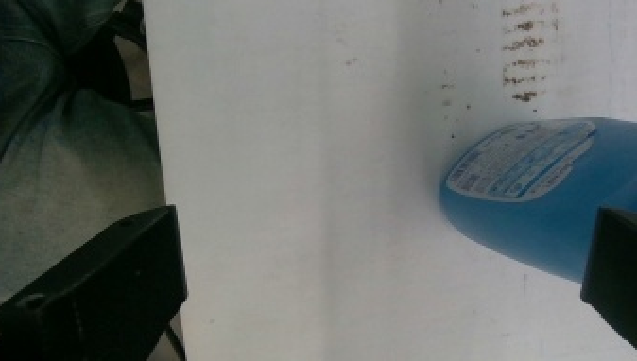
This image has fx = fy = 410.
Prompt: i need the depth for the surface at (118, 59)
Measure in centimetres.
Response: approximately 48.4 centimetres

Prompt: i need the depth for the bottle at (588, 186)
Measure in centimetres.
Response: approximately 14.3 centimetres

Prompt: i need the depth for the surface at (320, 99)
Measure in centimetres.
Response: approximately 26.4 centimetres

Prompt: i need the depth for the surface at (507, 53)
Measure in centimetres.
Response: approximately 26.6 centimetres

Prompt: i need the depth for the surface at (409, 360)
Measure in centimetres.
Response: approximately 28.2 centimetres

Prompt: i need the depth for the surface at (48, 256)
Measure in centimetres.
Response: approximately 35.2 centimetres

